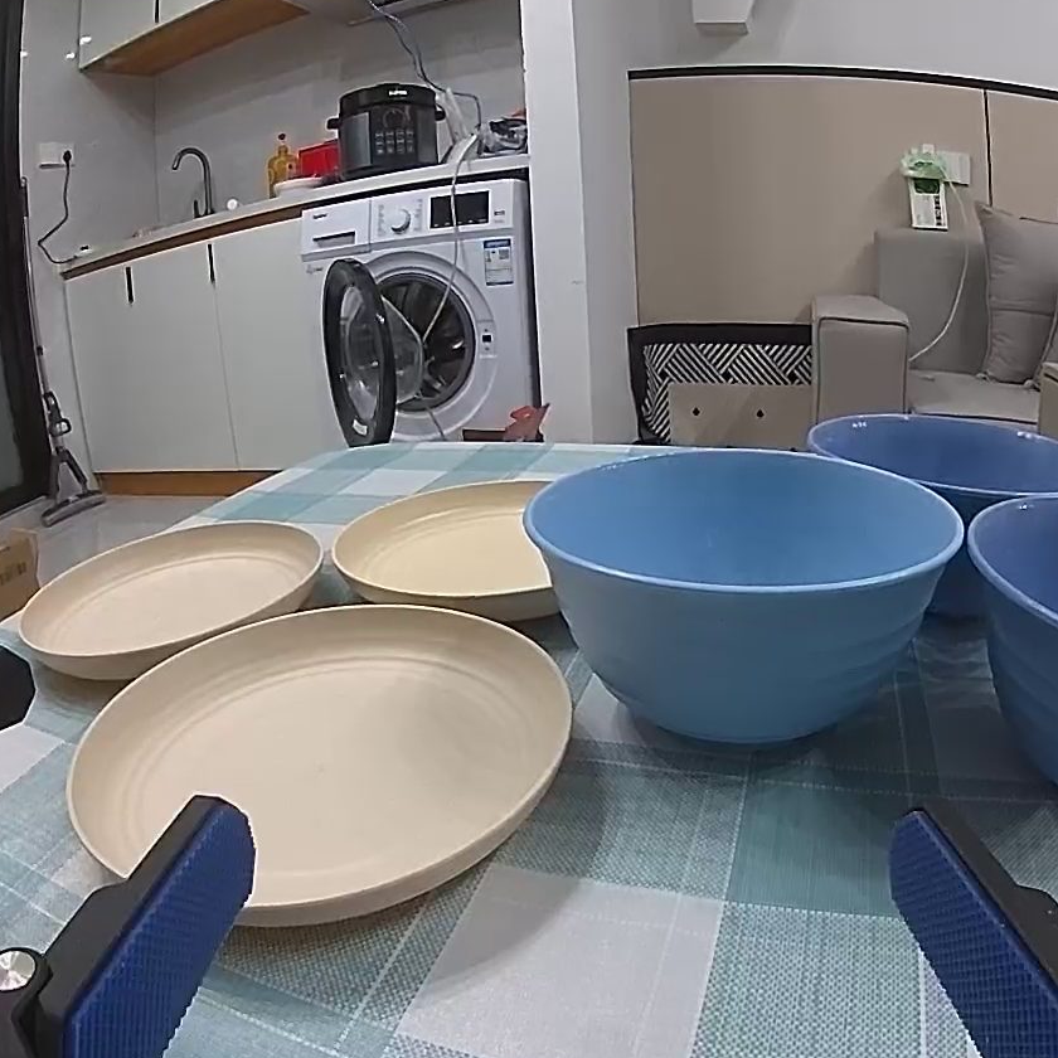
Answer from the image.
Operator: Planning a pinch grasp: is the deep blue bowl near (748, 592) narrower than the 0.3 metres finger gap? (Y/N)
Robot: Y
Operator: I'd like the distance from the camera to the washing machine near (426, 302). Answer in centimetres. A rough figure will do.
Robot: Around 178 centimetres
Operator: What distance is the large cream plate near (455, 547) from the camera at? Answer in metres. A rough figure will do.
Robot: Around 0.51 metres
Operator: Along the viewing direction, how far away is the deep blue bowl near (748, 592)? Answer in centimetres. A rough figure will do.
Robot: Around 22 centimetres
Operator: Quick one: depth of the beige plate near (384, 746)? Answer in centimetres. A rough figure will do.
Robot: Around 30 centimetres
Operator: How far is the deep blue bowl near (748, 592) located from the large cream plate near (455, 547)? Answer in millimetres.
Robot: Around 322 millimetres
